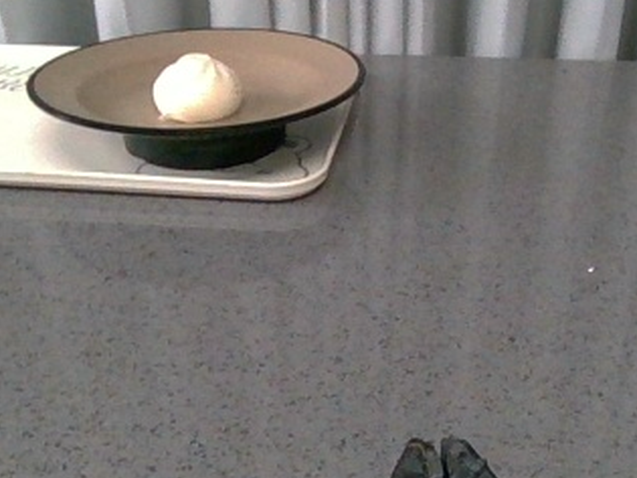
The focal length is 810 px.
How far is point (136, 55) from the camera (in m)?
0.622
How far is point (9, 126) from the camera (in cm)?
59.6
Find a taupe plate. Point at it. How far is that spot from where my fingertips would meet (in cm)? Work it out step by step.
Where the fingertips would meet: at (415, 460), depth ≈ 10.0 cm
Taupe plate: at (296, 75), depth ≈ 60.1 cm
Ahead = object depth - fingertip depth = 60.1 - 10.0 = 50.1 cm
Right of the fingertips ≈ -5.0 cm
Down from the fingertips ≈ -17.4 cm
Distance = √(ahead² + right² + down²) = √(50.1² + (-5.0)² + (-17.4)²) = 53.3 cm
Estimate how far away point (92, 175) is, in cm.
49.5
